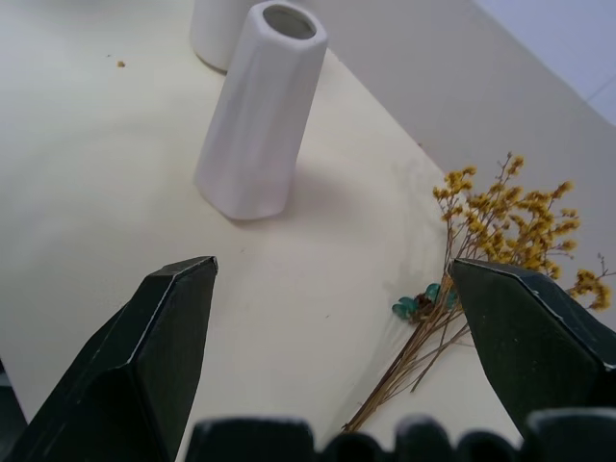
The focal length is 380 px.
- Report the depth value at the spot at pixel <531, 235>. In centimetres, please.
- 29.0 cm
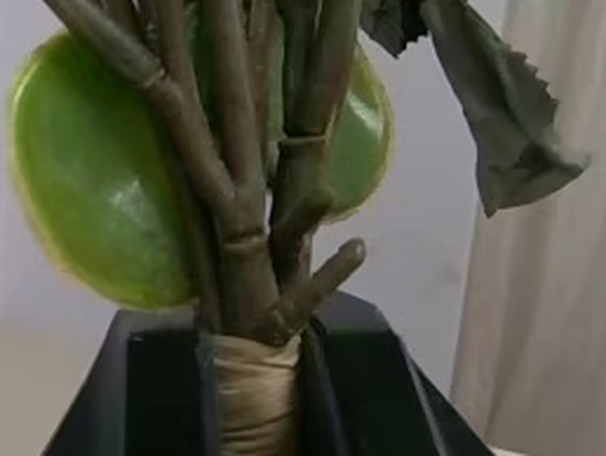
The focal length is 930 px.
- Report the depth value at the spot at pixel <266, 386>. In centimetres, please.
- 8.1 cm
